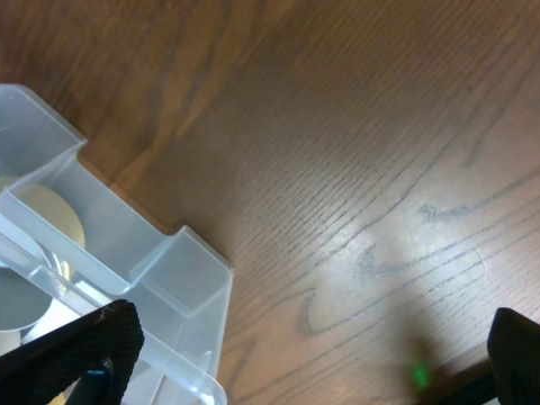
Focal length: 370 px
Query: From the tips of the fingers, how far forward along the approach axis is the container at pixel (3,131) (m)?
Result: Approx. 0.21m.
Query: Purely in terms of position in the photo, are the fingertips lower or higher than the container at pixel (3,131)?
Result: Lower.
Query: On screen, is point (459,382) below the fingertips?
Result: Yes.
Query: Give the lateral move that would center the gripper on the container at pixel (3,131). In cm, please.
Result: 24cm to the left.
